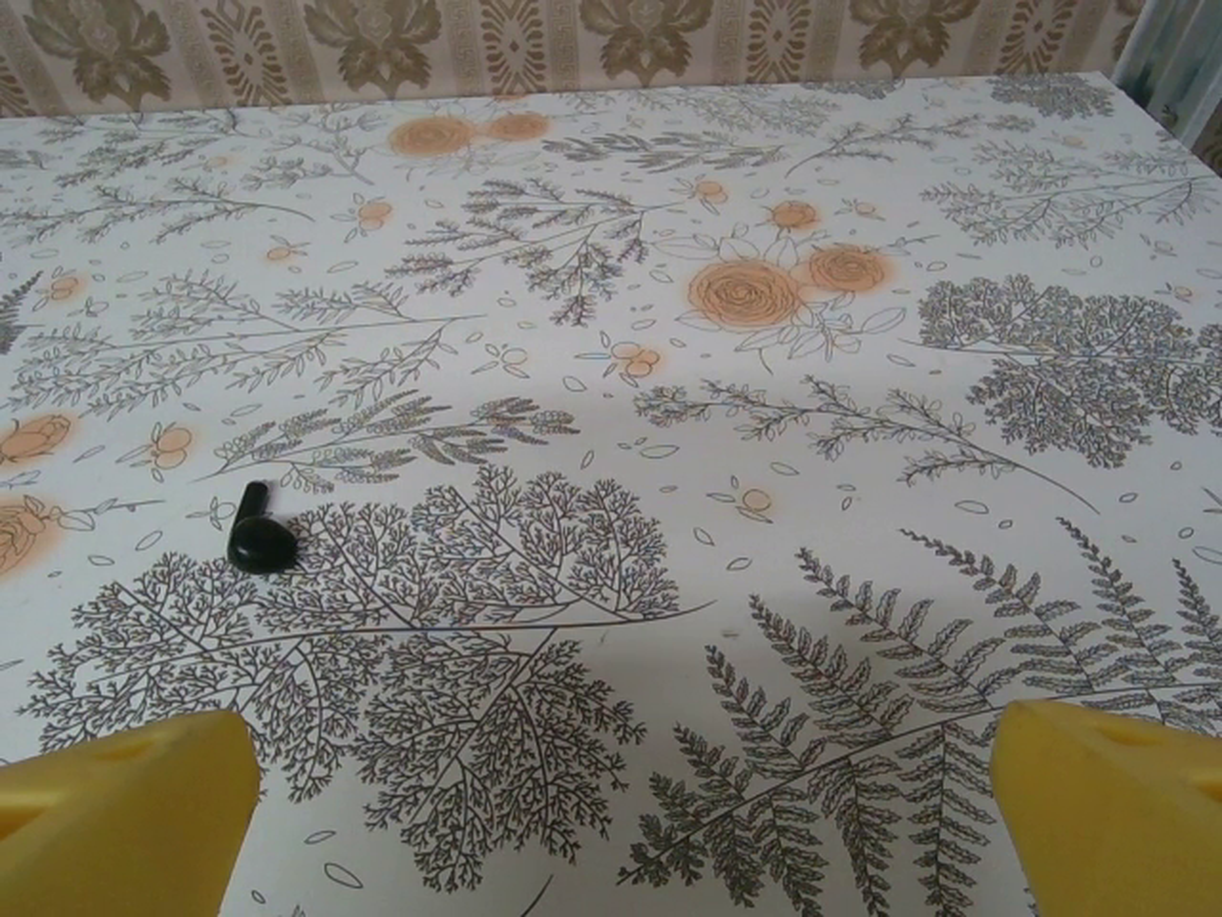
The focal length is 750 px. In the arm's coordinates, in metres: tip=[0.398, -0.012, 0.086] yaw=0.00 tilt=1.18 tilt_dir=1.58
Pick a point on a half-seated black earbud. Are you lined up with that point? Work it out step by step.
Half-seated black earbud: at (260, 543)
Where the gripper would land, going straight down: (633, 885)
Offset right in the image ~ -0.094 m
Offset up in the image ~ 0.077 m
Image right, in the arm's axes = (cos(yaw), sin(yaw)) = (cos(0.00), sin(0.00)) = (1.000, 0.000)
Image up, in the arm's axes = (-sin(yaw), cos(yaw)) = (0.000, 1.000)
Move = offset right * image right + offset up * image up = -0.094 * (1.000, 0.000) + 0.077 * (0.000, 1.000) = (-0.094, 0.077) m
Goal = tip + move = (0.398, -0.012) + (-0.094, 0.077) = (0.304, 0.065) m
Length of the move = sqrt((-0.094)**2 + 0.077**2) = 0.122 m
Lined up (within 0.02 m)? 0.122 >= 0.02, so no
